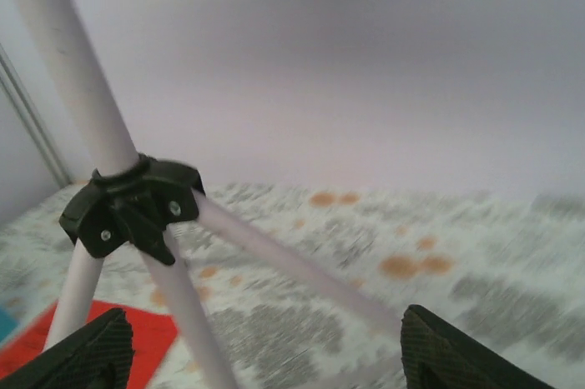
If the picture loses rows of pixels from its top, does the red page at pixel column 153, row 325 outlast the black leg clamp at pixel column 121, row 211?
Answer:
yes
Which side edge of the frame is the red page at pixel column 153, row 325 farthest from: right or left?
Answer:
right
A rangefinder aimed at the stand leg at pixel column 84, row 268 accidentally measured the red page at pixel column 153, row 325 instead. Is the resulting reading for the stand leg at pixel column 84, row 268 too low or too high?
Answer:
too high
